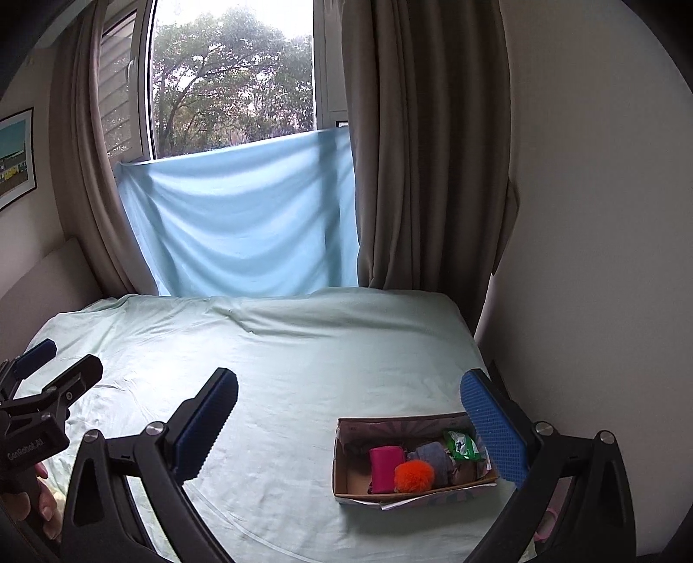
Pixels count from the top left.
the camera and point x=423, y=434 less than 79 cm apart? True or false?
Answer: true
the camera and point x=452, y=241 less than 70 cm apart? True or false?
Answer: false
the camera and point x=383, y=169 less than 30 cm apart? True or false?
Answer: false
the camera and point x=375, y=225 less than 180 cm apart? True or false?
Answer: true
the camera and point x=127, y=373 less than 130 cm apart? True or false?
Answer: true
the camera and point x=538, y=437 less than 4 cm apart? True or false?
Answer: false
